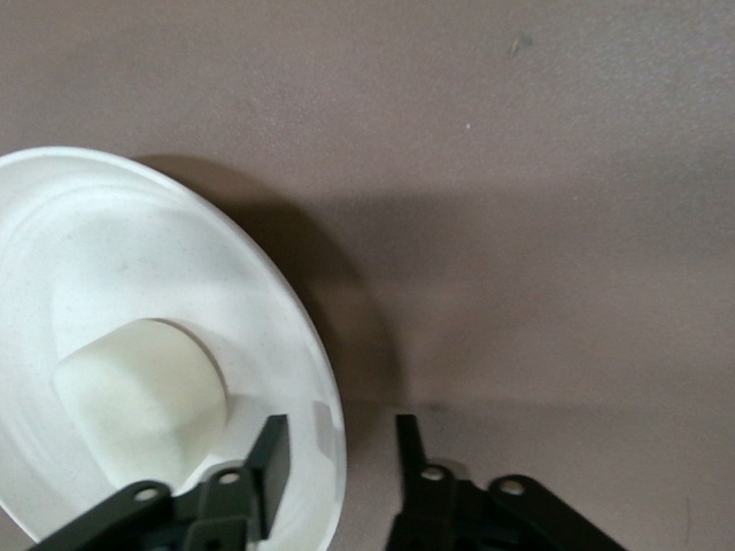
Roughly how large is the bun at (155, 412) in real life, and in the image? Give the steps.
True size ~ 6.2 cm
Edge pixels: (107, 334), (191, 472)
Apparent size = sqrt((191 - 107)**2 + (472 - 334)**2) = 162 px
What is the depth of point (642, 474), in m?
0.15
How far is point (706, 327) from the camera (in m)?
0.13
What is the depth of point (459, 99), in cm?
13.4
